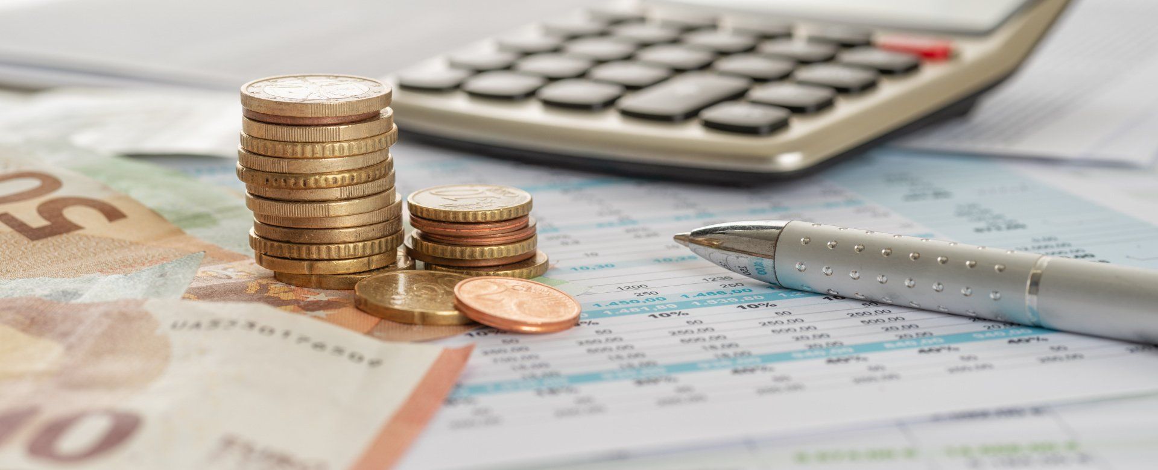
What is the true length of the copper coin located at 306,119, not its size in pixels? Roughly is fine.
2 cm

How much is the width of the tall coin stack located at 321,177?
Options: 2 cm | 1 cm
2 cm

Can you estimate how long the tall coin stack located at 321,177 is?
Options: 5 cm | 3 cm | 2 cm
3 cm

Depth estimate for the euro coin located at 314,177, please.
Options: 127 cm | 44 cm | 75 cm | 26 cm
26 cm

